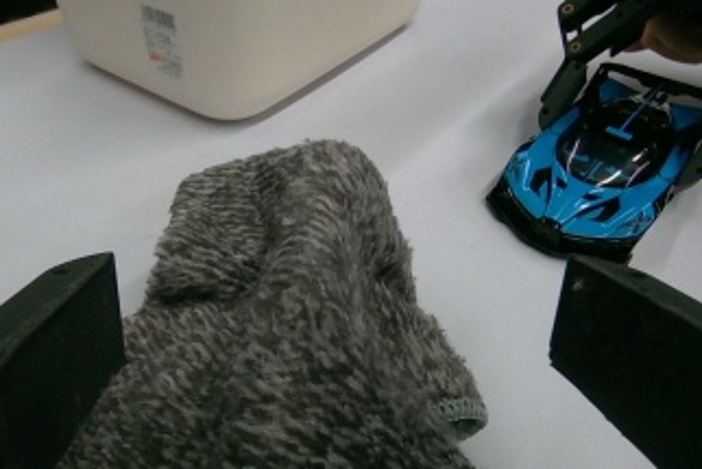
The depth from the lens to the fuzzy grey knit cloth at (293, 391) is 93 mm.
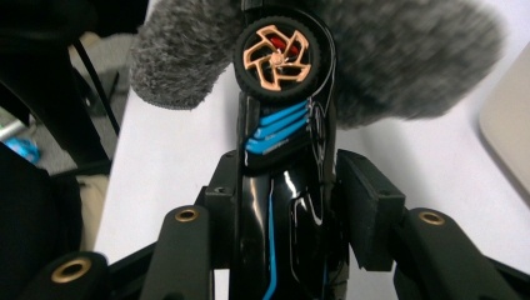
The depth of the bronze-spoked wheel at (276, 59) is 74 mm.
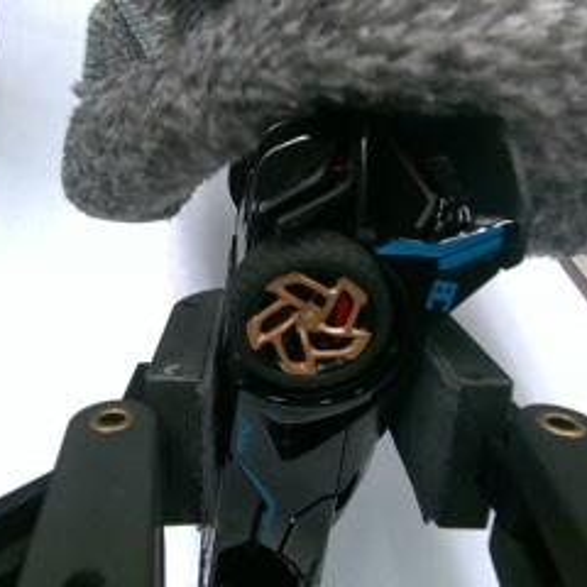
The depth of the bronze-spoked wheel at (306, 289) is 71 mm.
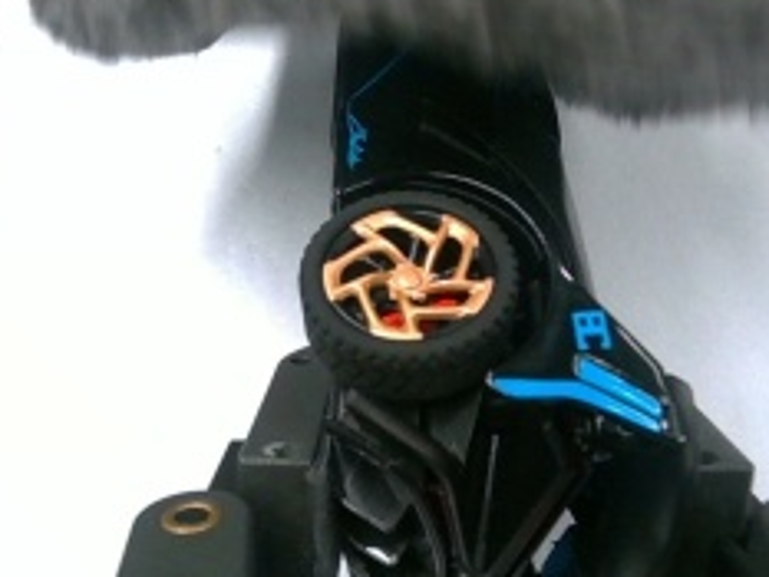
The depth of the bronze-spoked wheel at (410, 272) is 82 mm.
